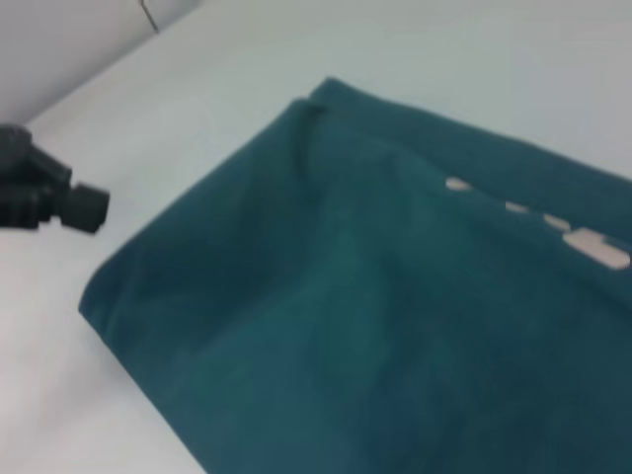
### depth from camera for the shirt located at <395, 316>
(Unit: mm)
It's 308 mm away.

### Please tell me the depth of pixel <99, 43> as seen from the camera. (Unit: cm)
67.1 cm, roughly.

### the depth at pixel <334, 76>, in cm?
Around 49.2 cm.

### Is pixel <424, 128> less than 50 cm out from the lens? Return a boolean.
true

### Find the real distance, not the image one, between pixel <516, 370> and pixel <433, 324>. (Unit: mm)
Close to 46 mm.

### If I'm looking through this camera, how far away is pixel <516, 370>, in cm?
The camera is 26.9 cm from pixel <516, 370>.

